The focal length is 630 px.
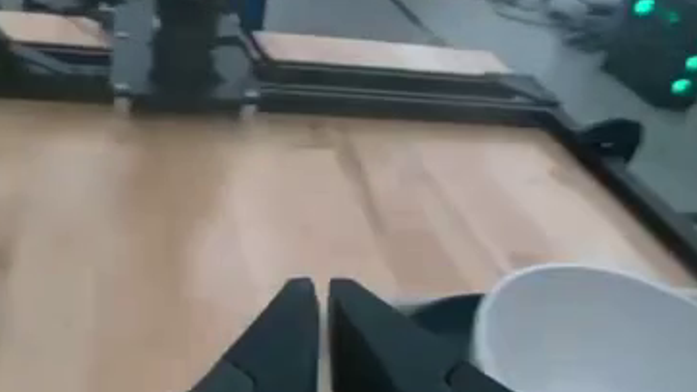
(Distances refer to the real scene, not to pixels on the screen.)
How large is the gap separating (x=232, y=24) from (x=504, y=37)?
338.9 cm

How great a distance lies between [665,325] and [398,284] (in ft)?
0.491

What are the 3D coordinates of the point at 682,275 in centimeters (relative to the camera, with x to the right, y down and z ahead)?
(24.3, 5.9, 49.2)

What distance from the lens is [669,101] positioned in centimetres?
333.7

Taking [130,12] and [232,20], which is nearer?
[232,20]

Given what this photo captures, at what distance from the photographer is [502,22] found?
3.905 metres

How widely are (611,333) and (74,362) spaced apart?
267mm

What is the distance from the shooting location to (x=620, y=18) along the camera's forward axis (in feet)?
11.515

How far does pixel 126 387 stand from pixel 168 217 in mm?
139

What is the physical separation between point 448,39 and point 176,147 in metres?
3.154

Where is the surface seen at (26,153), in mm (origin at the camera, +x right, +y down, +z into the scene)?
(-235, -31, 428)

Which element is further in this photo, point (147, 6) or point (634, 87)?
point (634, 87)

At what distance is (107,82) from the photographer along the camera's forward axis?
50.2 centimetres

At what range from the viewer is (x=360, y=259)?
42.0 centimetres

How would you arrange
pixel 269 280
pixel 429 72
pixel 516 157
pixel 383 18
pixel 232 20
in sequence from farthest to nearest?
1. pixel 383 18
2. pixel 429 72
3. pixel 516 157
4. pixel 232 20
5. pixel 269 280

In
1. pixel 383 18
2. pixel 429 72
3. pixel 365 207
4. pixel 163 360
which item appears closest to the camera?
pixel 163 360

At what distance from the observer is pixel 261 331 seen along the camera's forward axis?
3.20 inches

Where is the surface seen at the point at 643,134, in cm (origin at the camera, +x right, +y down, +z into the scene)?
(27.4, -5.8, 62.7)

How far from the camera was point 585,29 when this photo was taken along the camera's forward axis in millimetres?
3982

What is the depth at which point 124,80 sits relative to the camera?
0.498 m

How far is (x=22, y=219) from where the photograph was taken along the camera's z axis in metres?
0.372

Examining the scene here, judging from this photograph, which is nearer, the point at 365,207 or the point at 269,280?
the point at 269,280

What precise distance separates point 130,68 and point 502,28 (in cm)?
360.3
